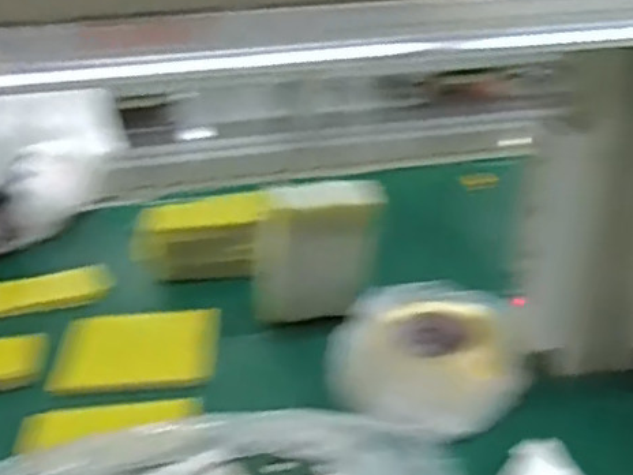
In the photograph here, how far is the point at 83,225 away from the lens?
113.7 centimetres

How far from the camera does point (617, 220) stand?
0.696 metres

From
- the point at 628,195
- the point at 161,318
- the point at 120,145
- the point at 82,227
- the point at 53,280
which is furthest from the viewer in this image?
the point at 120,145

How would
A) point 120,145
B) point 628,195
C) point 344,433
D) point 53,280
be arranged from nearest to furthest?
1. point 344,433
2. point 628,195
3. point 53,280
4. point 120,145

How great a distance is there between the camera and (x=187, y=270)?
0.982 metres

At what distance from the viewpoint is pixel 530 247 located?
75.1 cm

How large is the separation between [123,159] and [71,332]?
0.439 metres

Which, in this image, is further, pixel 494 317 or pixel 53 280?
pixel 53 280

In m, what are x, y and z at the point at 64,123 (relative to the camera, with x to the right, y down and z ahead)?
(-0.394, -0.177, 1.222)

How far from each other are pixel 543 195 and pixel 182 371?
43.0 centimetres

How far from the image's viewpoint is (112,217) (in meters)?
1.146

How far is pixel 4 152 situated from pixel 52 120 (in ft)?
0.285

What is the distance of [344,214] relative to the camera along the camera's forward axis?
0.867 m

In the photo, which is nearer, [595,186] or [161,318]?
[595,186]

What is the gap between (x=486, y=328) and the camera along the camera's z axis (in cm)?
74.5

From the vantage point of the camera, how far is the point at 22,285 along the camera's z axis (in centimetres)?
95.9

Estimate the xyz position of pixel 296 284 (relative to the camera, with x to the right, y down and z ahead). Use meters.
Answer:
(-0.023, 0.055, 0.887)

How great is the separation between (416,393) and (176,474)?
0.734 feet

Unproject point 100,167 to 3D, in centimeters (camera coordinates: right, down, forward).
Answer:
(-33.2, -10.6, 119.6)

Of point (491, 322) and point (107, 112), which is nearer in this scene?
point (491, 322)

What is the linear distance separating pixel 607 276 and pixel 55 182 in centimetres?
77.7

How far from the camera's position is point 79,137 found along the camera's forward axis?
4.064 ft

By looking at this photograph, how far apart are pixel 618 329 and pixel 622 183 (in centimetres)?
16.1
